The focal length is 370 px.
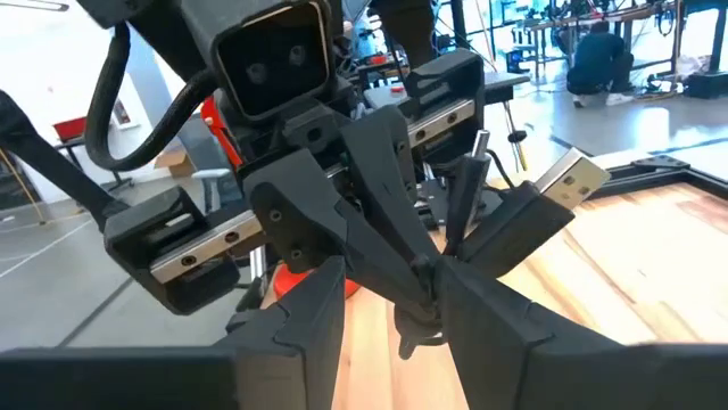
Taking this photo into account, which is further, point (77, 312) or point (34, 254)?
point (34, 254)

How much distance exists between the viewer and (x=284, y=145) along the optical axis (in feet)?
0.521

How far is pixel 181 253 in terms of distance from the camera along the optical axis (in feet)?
0.502

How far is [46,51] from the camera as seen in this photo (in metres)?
4.464

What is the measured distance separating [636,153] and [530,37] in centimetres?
496.2

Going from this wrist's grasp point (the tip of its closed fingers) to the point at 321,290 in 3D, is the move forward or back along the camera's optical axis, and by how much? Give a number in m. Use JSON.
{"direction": "back", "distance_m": 0.030}

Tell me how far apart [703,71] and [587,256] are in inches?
171.96

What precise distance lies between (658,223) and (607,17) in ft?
15.755

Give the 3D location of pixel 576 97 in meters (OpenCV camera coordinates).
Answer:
(2.617, -1.344, 4.457)

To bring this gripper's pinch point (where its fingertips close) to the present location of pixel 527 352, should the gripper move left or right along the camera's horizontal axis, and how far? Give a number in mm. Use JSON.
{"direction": "right", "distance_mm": 17}

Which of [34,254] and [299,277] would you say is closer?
[299,277]

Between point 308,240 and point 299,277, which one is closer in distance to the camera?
point 308,240

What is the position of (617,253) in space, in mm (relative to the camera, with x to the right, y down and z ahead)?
(347, 61, 496)

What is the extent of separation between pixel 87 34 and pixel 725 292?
597.9cm

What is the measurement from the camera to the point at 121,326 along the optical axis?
216.8 centimetres

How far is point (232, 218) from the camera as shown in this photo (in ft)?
0.529

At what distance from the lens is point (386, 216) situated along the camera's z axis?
0.133 meters

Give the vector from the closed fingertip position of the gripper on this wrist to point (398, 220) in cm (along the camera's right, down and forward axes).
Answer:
(0.3, -1.4, 2.2)

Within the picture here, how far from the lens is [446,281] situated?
0.322 feet

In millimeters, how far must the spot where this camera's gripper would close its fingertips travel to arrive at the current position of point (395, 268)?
13

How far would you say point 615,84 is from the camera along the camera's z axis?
415.0cm

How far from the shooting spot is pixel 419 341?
13.6cm

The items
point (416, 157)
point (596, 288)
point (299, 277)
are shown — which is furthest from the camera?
point (299, 277)

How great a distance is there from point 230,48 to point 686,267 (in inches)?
21.83

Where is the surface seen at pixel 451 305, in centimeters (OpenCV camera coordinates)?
(2.3, 2.5, 9.5)

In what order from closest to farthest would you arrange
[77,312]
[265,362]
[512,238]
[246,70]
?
[265,362]
[512,238]
[246,70]
[77,312]

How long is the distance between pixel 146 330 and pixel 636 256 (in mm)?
2321
